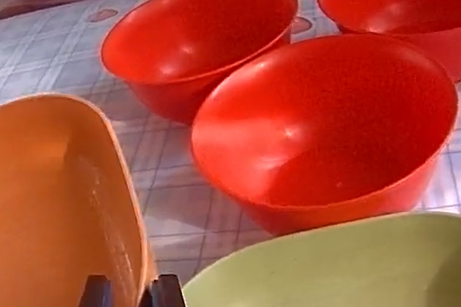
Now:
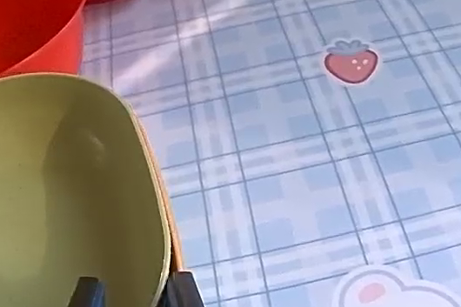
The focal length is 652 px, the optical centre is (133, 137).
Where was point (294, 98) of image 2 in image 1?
out of view
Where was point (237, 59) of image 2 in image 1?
out of view
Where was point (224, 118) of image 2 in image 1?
out of view
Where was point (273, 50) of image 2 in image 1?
out of view
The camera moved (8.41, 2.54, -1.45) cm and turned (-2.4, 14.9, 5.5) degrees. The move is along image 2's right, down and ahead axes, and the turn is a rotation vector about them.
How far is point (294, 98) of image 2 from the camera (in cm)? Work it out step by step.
In image 1: out of view, so can't triangulate
Depth by eye ≈ 27.5 cm
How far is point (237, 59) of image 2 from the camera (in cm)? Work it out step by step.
In image 1: out of view, so can't triangulate
Depth by eye ≈ 30.4 cm
